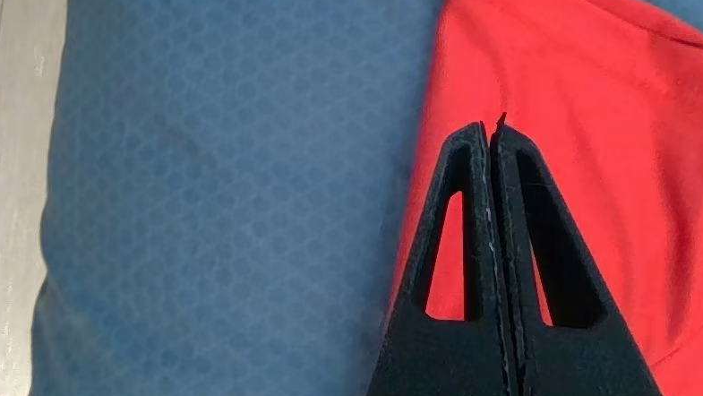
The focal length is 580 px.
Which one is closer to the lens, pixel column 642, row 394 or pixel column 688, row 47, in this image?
That would be pixel column 642, row 394.

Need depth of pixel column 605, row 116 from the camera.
Depth: 21.4 cm.

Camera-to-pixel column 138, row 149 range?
22.1 cm.

